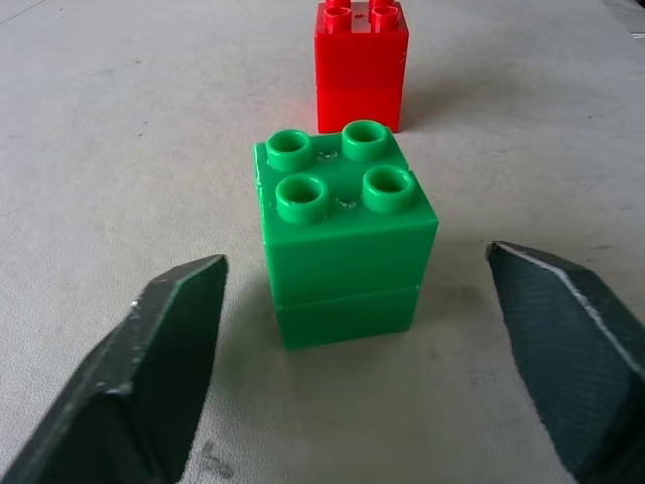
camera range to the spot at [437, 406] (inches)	3.4
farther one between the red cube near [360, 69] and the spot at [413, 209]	red cube near [360, 69]
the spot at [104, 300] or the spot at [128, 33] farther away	spot at [128, 33]
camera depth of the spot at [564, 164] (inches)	5.4
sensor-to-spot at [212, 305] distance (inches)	3.5
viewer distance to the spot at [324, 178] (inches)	3.4
